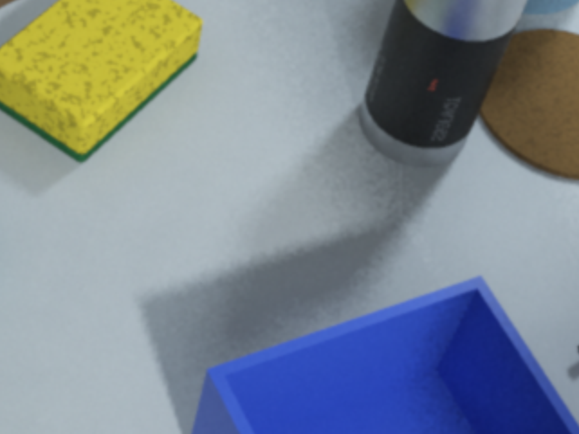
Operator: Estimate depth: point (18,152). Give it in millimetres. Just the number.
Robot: 657
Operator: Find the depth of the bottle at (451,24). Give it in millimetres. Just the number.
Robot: 615
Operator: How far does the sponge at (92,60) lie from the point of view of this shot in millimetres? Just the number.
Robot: 660
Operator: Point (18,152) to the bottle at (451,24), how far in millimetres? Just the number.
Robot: 212
